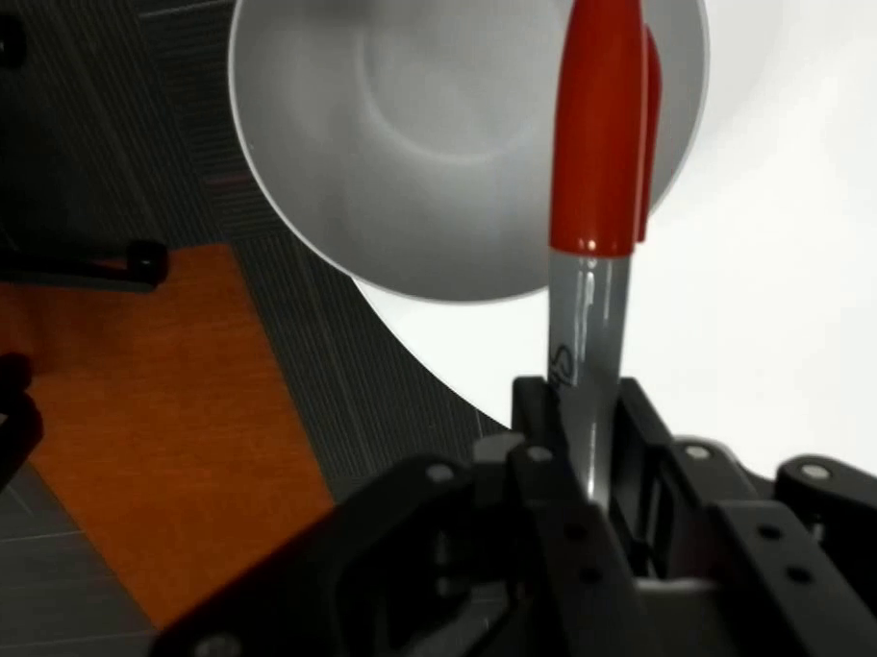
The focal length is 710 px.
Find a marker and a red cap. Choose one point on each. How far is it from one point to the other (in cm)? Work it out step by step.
Marker: at (609, 63), depth ~ 13.7 cm
Red cap: at (605, 126), depth ~ 13.9 cm
Offset across the image ~ 1.1 cm
Depth offset = 13.9 - 13.7 = 0.2 cm
Distance = sqrt(offset across the image**2 + depth offset**2) = sqrt(1.1**2 + 0.2**2) = 1.1 cm
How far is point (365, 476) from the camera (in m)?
1.571
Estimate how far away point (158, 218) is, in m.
1.190
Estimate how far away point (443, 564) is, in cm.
12.0
